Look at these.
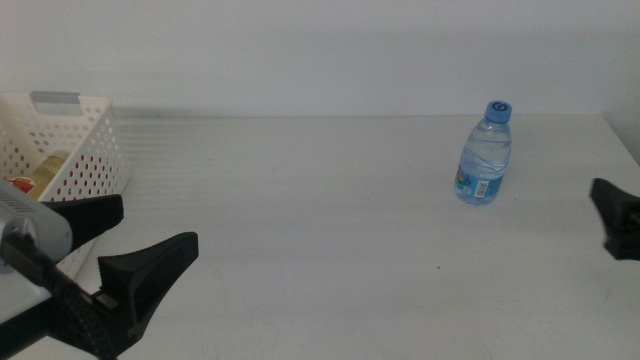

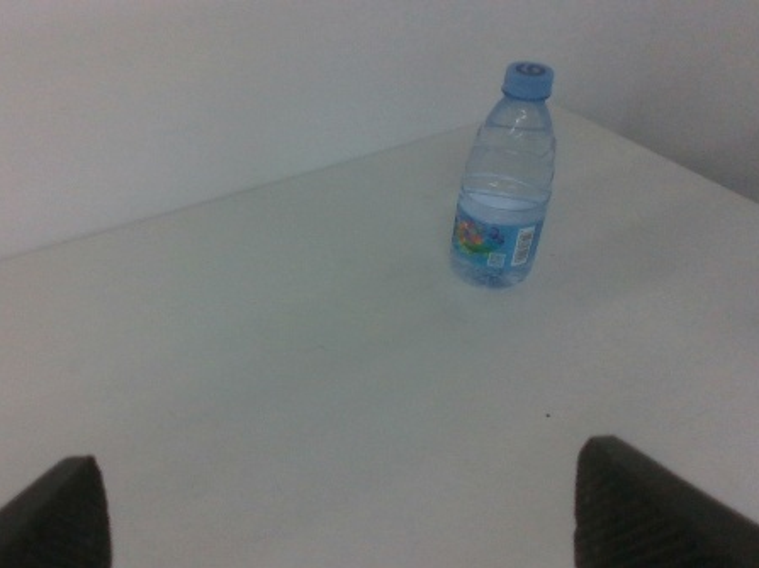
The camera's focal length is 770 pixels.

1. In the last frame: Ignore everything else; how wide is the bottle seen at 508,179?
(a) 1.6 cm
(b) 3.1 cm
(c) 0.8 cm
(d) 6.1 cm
d
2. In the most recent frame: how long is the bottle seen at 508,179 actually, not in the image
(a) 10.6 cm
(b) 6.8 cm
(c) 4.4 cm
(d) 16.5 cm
d
